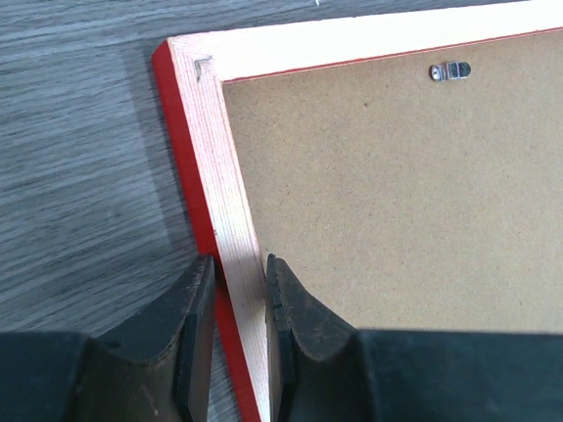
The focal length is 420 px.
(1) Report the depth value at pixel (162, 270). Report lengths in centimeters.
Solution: Its depth is about 14.6 centimeters.
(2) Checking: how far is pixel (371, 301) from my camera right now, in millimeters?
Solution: Its depth is about 187 millimeters.
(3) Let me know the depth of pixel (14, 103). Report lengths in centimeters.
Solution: Roughly 12.0 centimeters.
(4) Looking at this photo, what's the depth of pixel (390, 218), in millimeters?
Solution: It's about 191 millimeters away.
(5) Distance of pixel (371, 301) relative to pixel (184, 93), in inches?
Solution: Just about 4.6 inches.
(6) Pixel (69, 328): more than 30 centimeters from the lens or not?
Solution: No.
